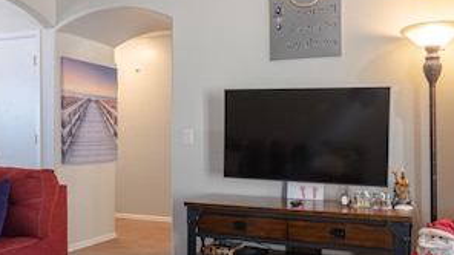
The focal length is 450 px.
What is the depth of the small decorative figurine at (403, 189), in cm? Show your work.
Opposite edges: (401, 168), (402, 204)
Actual size ≈ 24.1 cm
Size in the image = √((402 - 401)² + (204 - 168)²) = 36 px
Depth = focal length × actual size / size in the image = 450 × 24.1 / 36 = 301.2 cm
